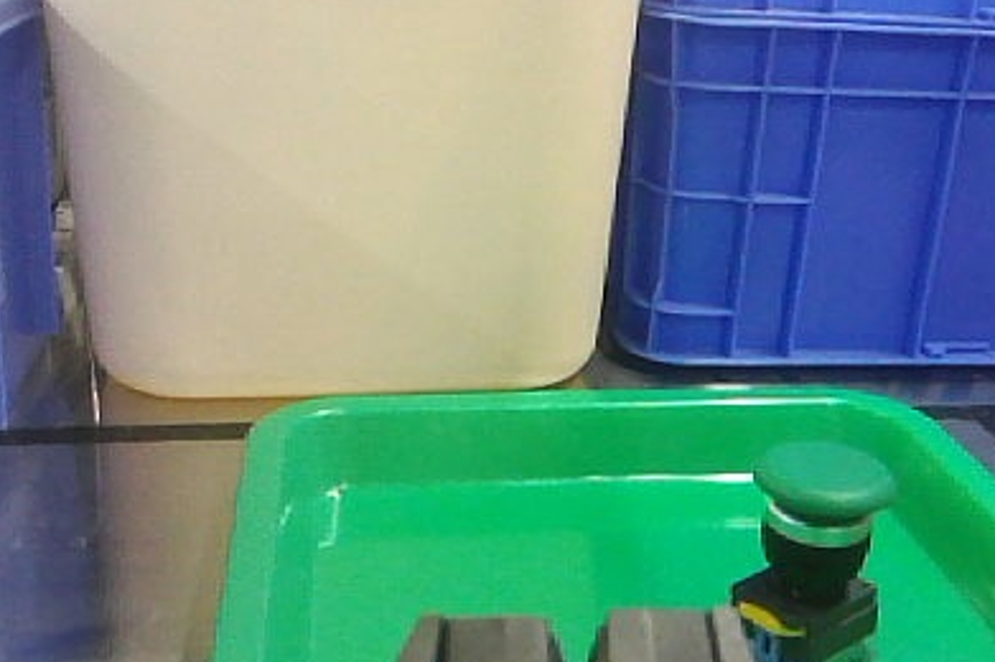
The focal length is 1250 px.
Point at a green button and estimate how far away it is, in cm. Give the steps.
Pixel: (825, 485)
Edges: (757, 482), (894, 482)
Apparent size = 894 - 757 = 137 px
Physical size ~ 3.5 cm
Distance = focal length * physical size / apparent size = 1250 * 3.5 / 137 = 31.9 cm
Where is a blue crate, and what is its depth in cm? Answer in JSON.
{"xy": [848, 192], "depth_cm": 57.4}
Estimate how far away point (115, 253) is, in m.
0.501
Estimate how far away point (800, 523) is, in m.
0.326
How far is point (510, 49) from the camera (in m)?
0.489
